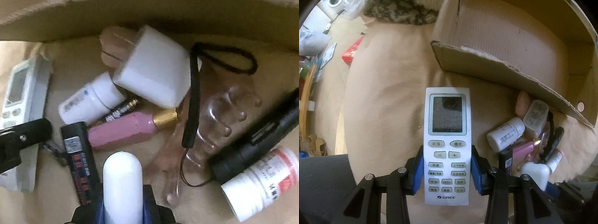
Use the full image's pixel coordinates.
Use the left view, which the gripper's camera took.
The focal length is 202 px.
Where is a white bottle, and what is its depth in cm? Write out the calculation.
Pixel: (91, 99)
Endpoints: (79, 89), (101, 118)
Apparent size = √((101 - 79)² + (118 - 89)²) = 36 px
Actual size ≈ 2.6 cm
Depth = focal length · actual size / apparent size = 202 · 2.6 / 36 = 14.6 cm
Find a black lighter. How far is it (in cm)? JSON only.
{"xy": [80, 161], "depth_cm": 13.8}
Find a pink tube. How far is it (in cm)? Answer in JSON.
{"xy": [123, 130], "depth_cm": 13.3}
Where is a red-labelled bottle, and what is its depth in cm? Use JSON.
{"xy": [261, 186], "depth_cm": 9.0}
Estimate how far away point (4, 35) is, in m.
0.106
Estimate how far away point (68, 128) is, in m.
0.138
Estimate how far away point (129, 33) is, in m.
0.115
